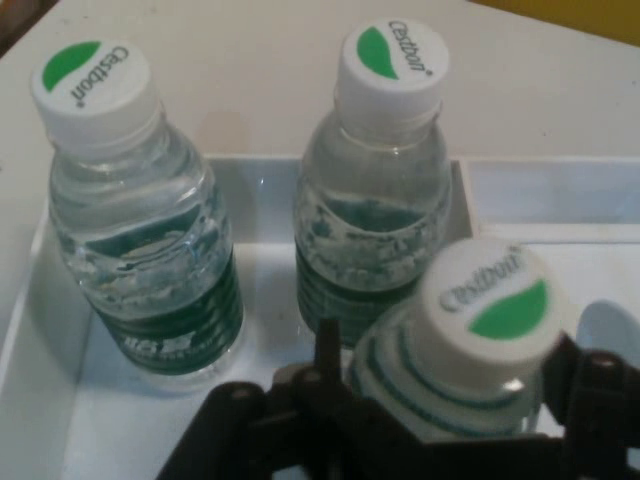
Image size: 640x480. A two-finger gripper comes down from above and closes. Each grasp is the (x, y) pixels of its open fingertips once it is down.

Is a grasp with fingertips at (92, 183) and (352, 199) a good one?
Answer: No

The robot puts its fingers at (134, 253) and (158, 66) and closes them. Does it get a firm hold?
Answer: Yes

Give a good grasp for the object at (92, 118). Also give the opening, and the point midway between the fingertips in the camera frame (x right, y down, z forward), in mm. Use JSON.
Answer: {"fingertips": [[9, 191], [213, 113]], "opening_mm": 65, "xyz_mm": [-62, -27, 187]}

